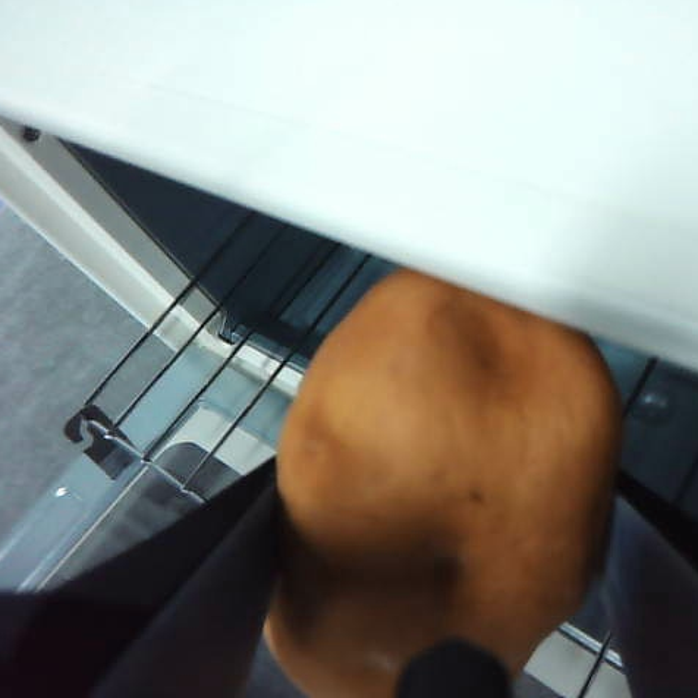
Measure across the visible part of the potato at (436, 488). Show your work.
Physical span ≈ 5.4 cm
Opposite edges: (278, 477), (610, 502)
Span in the image = √((610 − 278)² + (502 − 477)²) = 333 px
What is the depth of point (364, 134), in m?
0.102
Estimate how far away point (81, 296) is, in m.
0.442
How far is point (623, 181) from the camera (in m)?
0.081
